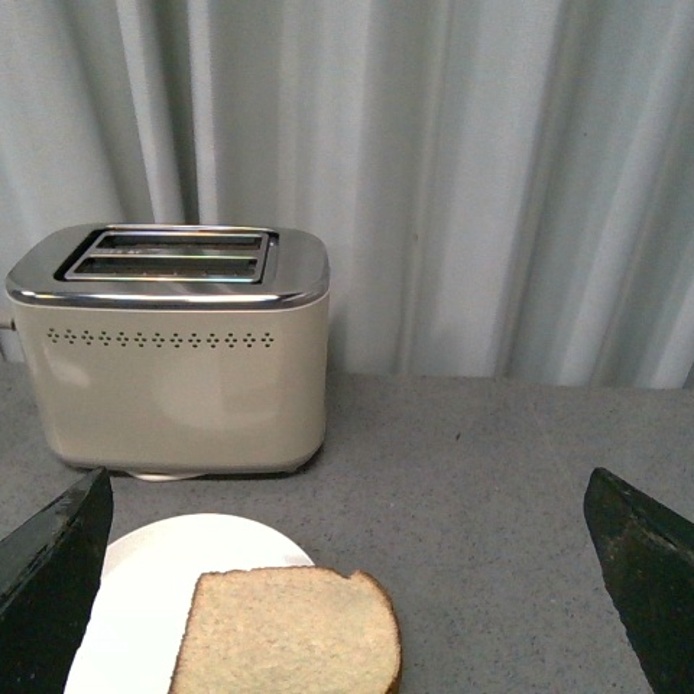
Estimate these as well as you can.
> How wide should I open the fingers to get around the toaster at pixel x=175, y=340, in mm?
My estimate is 237 millimetres.
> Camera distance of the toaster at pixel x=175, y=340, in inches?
The toaster at pixel x=175, y=340 sits about 16.8 inches away.
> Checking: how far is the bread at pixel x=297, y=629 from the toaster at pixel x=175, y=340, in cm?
About 21.4 centimetres, straight-line.
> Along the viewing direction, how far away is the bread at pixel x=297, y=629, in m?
Maybe 0.357 metres.
